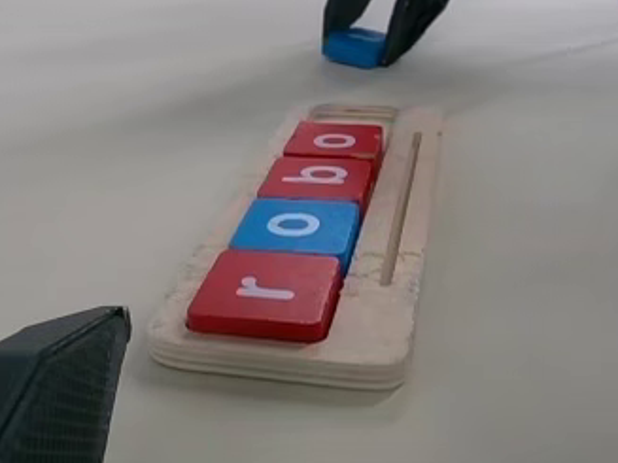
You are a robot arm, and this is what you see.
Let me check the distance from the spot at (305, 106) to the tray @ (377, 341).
15.5 centimetres
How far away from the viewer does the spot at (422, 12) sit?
35.0 centimetres
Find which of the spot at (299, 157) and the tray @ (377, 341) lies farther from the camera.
the spot at (299, 157)
